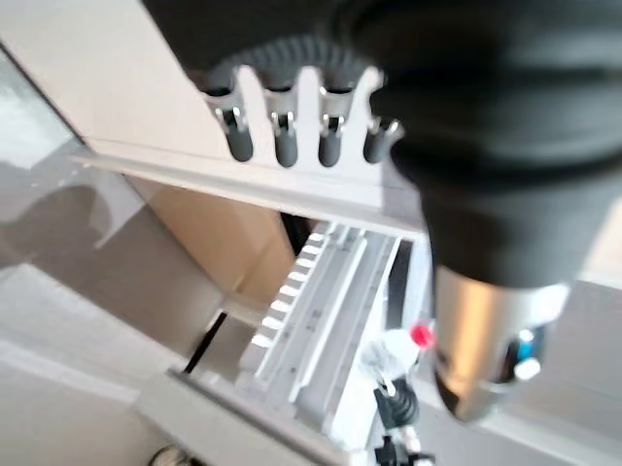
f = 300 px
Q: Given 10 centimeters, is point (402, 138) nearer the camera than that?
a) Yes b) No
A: a
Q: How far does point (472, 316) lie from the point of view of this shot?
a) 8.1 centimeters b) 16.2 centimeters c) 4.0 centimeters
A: a
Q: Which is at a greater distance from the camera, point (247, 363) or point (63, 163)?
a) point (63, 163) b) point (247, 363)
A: a
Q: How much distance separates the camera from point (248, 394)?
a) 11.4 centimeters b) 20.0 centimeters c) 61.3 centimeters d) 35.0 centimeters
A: d
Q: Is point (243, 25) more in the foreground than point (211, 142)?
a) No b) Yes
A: b
